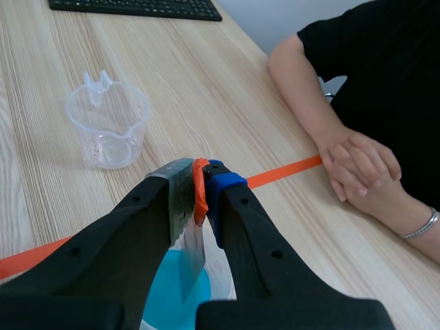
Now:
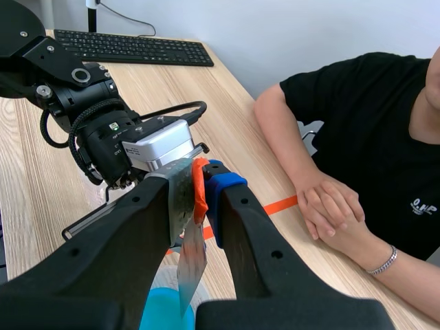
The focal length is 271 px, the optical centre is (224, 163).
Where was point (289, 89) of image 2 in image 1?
[308, 37]
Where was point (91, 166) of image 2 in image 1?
moved
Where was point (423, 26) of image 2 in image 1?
out of view
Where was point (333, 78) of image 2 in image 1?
[361, 22]
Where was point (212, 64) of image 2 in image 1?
[220, 19]
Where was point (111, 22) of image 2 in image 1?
out of view
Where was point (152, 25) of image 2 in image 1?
out of view
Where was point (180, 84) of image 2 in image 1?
[185, 38]
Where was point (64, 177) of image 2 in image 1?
[57, 131]
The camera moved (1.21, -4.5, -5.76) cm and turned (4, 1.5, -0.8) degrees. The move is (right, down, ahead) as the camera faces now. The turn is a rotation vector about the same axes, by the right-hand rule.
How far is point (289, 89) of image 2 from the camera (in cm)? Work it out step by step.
Match in image 1: (308, 37)
Lens distortion: small
Without the rotation = (308, 37) rotated by (-4, -1.5, 0.8) degrees = (300, 61)
Parallax in y = 61 − 89 = -28 px
Pixels from centre = 61 − 163 = -102 px
Depth = (focal length × move down − pixels from centre × move ahead) ÷ parallax = (271 × (-4.5) − (-102) × (-5.76)) ÷ (-28) = (-1219.5 − 587.52) ÷ (-28) = -1807.02 ÷ (-28) = 64.5 cm
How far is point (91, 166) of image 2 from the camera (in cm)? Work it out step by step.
Match in image 1: it moved, so can't triangulate
Depth by eye ≈ 25.5 cm
